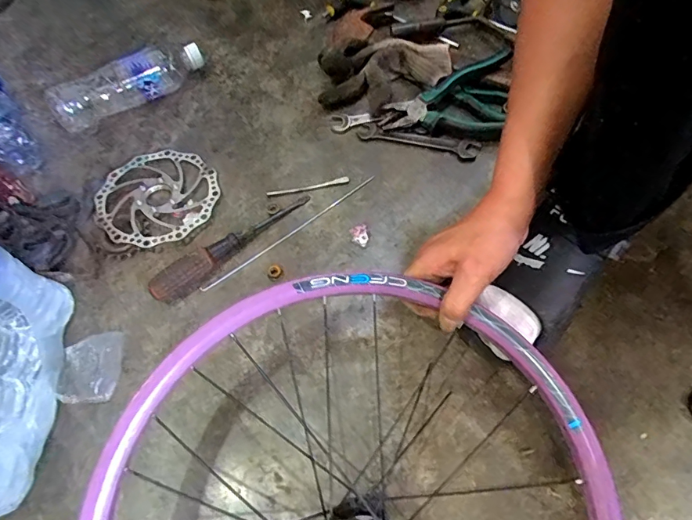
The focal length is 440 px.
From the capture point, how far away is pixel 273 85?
649mm

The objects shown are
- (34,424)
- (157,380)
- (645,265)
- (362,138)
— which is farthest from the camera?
(362,138)

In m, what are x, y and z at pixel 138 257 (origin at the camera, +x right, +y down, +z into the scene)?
(-0.248, -0.003, 0.532)

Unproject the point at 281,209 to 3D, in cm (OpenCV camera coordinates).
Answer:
(-8.1, -6.3, 55.6)

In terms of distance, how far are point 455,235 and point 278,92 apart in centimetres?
38.4

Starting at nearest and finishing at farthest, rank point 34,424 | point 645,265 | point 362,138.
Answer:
point 34,424
point 645,265
point 362,138

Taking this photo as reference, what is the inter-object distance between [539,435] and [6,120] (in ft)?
2.51

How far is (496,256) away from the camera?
0.37 metres

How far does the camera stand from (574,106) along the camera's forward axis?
355 mm

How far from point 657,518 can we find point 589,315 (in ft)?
0.61

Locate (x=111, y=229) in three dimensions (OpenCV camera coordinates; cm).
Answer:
(-28.5, -3.7, 53.9)

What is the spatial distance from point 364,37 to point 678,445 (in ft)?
2.01

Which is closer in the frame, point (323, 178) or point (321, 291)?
point (321, 291)

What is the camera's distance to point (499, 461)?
0.42 meters

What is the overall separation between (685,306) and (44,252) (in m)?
0.72

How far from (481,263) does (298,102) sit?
39.7 cm

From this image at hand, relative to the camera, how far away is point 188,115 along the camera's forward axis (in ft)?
2.09

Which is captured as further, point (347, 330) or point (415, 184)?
point (415, 184)

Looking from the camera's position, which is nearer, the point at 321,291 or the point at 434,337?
the point at 321,291

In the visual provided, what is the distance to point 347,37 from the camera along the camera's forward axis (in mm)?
647

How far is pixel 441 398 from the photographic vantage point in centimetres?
44.7

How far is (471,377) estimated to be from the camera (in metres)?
0.45

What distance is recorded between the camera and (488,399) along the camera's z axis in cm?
44.5
